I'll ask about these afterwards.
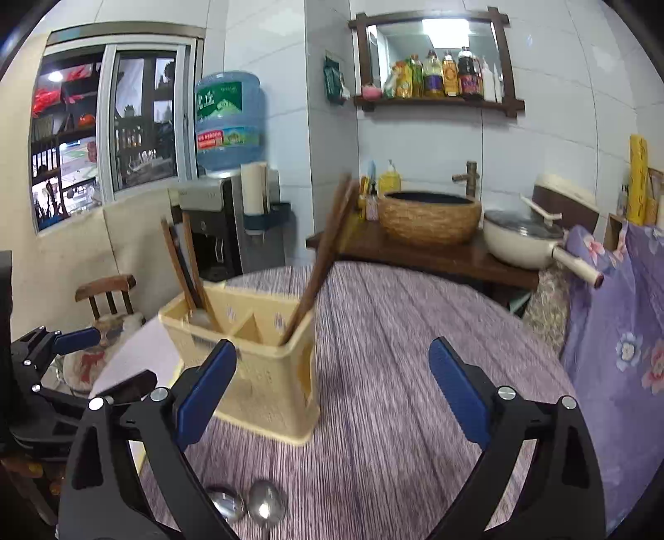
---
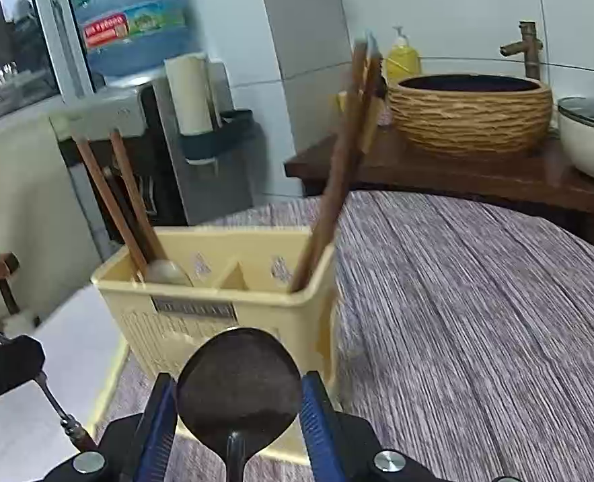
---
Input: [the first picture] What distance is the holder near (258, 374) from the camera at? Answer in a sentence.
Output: Its depth is about 18.2cm.
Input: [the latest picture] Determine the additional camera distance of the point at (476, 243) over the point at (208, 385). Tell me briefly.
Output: Looks like 38.8cm.
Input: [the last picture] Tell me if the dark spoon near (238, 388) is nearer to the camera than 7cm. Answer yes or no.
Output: no
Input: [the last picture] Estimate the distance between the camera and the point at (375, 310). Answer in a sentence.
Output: That's 41.6cm.
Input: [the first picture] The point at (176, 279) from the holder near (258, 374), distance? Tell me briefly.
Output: Just about 100.1cm.
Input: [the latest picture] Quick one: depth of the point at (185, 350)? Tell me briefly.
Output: Depth: 23.7cm.
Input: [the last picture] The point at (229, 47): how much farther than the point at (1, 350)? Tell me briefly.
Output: Roughly 80.2cm.
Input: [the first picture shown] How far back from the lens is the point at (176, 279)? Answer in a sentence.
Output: It's about 96.8cm away.
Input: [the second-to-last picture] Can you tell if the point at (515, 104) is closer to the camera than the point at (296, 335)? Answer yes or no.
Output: no
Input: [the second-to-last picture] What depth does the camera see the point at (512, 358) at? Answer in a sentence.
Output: Its depth is about 31.5cm.
